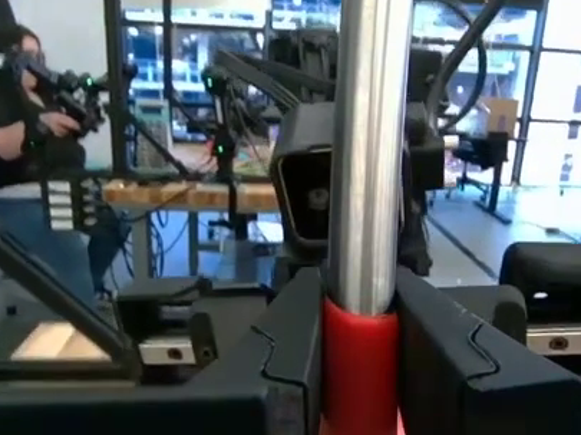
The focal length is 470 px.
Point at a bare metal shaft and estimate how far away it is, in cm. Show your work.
Location: (373, 50)
Edge pixels: (336, 132), (402, 136)
Span in the image = √((402 − 336)² + (136 − 132)²) = 66 px
Real span ≈ 1.2 cm
Distance from the camera = focal length × real span ÷ span in the image = 470 × 1.2 ÷ 66 = 8.5 cm
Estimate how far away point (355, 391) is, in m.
0.086
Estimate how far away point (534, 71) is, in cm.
466.6
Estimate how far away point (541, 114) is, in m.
4.757
